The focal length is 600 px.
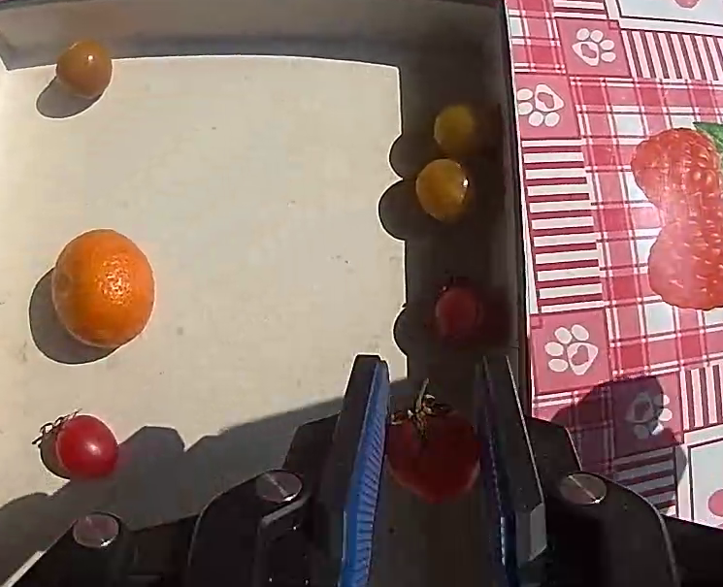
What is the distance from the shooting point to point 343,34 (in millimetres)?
214

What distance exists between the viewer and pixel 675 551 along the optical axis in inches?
2.73

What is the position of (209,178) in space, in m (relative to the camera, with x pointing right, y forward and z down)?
(-0.056, 0.211, -0.041)

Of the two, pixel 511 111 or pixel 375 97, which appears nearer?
pixel 511 111

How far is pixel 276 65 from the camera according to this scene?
21.7 centimetres

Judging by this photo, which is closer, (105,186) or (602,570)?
(602,570)

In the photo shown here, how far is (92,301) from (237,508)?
0.383 ft

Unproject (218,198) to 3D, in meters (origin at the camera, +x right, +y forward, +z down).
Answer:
(-0.052, 0.210, -0.033)

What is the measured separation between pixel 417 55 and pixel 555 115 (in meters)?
0.059

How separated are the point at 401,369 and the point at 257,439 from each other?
5.5 cm

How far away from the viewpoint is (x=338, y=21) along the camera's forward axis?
0.681 ft

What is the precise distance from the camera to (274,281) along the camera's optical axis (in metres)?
0.207

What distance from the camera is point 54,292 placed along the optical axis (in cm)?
17.9

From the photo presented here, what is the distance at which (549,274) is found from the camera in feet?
0.693

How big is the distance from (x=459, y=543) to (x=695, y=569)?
140mm

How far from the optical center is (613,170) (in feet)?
0.707

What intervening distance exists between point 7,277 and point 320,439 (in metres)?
0.170

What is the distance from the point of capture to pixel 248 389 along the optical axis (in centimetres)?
20.2

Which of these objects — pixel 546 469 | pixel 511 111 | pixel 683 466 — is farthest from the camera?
pixel 683 466

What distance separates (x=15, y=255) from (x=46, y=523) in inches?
4.04

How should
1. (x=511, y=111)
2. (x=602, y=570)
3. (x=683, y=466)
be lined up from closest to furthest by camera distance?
1. (x=602, y=570)
2. (x=511, y=111)
3. (x=683, y=466)

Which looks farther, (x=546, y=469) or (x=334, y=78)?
(x=334, y=78)

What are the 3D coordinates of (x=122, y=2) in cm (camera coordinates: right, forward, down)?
(-9.2, 19.2, -10.4)
